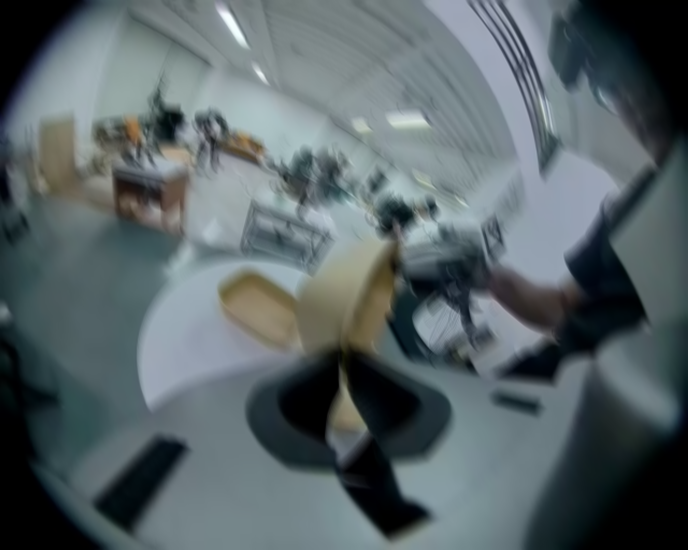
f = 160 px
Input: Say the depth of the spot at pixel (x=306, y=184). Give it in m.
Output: Seen from the camera, the spot at pixel (x=306, y=184) lies at a depth of 3.015 metres.
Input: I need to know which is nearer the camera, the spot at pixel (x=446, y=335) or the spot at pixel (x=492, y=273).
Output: Out of the spot at pixel (x=446, y=335) and the spot at pixel (x=492, y=273), closest to the camera is the spot at pixel (x=492, y=273).
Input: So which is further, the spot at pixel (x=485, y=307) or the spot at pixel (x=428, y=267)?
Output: Of the spot at pixel (x=485, y=307) and the spot at pixel (x=428, y=267), the camera is farther from the spot at pixel (x=485, y=307).
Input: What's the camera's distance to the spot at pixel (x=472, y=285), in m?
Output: The photo places the spot at pixel (x=472, y=285) at a depth of 0.228 metres.
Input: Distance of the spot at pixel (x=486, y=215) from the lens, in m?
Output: From the viewpoint of this photo, the spot at pixel (x=486, y=215) is 0.202 metres away.
